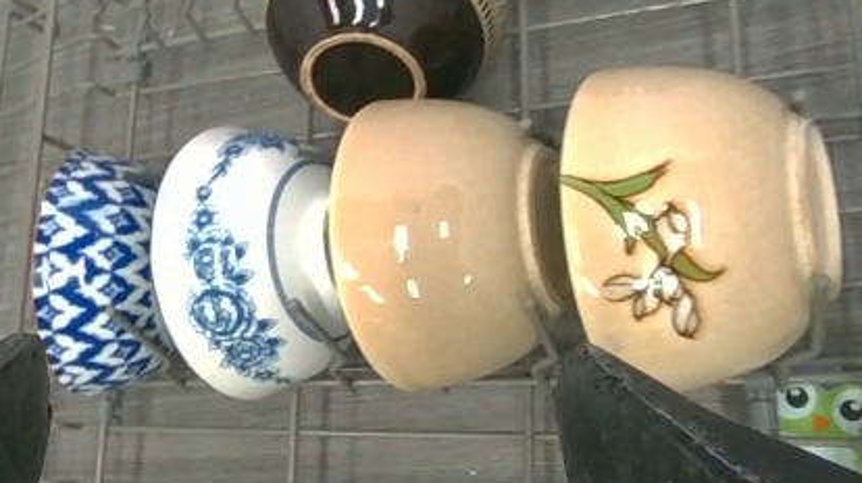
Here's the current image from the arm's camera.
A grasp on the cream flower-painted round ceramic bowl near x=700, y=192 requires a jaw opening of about eight centimetres.
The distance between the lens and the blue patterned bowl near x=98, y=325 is thirty-eight centimetres.
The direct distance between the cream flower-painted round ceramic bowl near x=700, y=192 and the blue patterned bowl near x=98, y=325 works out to twenty-four centimetres.
